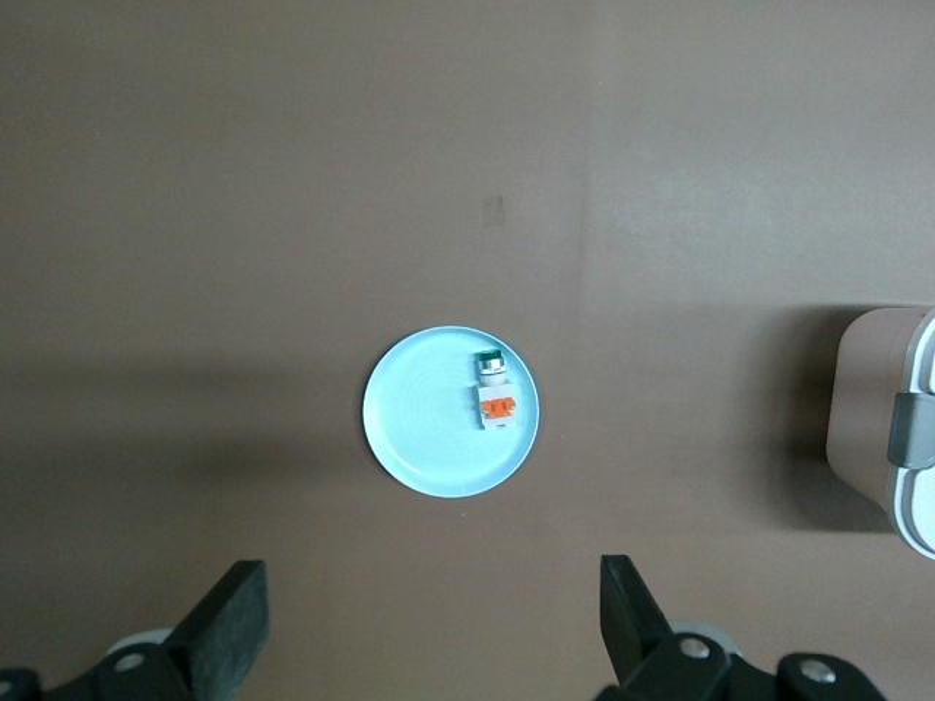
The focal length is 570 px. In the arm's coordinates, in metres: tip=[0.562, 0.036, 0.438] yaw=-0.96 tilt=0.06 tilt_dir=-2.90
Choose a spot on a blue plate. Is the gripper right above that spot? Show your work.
Blue plate: at (427, 434)
Spot straight below the gripper: (471, 357)
Gap right in the picture ≈ -0.049 m
Gap up in the picture ≈ -0.083 m
Picture right, in the arm's axes = (cos(yaw), sin(yaw)) = (cos(-0.96), sin(-0.96)) = (0.574, -0.819)
Picture up, in the arm's axes = (-sin(yaw), cos(yaw)) = (0.819, 0.574)
Move = gap right × picture right + gap up × picture up = -0.049 × (0.574, -0.819) + (-0.083) × (0.819, 0.574) = (-0.096, -0.008) m
Goal = tip + move = (0.562, 0.036) + (-0.096, -0.008) = (0.466, 0.028) m
Distance to move = √((-0.096)² + (-0.008)²) = 0.096 m
Lined up (within 0.02 m)? 0.096 ≥ 0.02, so no
